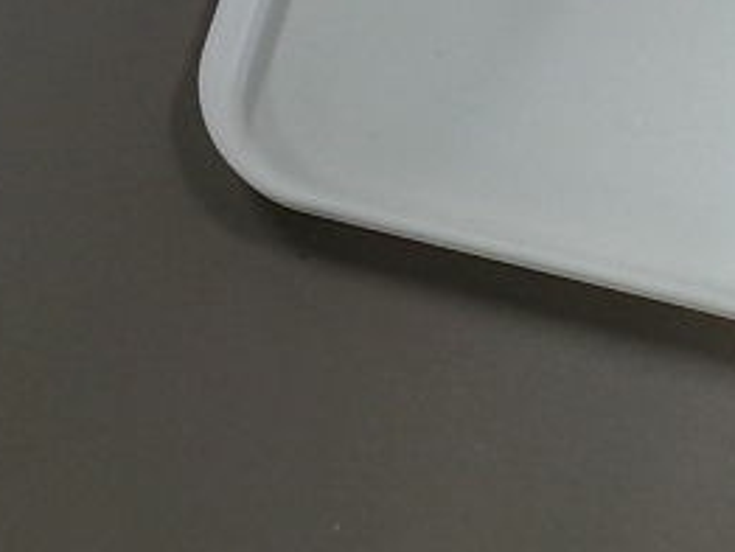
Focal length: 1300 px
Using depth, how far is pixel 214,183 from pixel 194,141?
0.012 m
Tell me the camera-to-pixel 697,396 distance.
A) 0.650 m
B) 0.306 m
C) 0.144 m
B)
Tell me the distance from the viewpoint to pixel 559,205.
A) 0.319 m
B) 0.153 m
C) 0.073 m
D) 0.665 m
A)
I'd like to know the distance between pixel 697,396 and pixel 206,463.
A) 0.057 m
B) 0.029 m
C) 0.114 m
C)
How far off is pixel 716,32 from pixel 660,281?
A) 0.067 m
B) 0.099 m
A)
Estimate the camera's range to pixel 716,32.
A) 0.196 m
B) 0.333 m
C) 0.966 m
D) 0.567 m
B)
